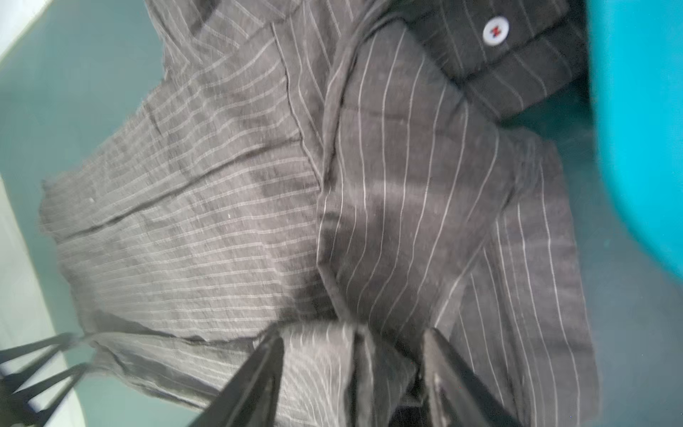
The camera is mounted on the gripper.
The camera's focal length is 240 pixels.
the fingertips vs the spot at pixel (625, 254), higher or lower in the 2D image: Lower.
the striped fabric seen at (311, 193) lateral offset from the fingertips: Left: 2.3 centimeters.
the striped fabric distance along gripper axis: 11.1 centimeters.
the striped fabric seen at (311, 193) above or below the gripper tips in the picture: Above.
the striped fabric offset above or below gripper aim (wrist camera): Up: 1.3 centimeters.
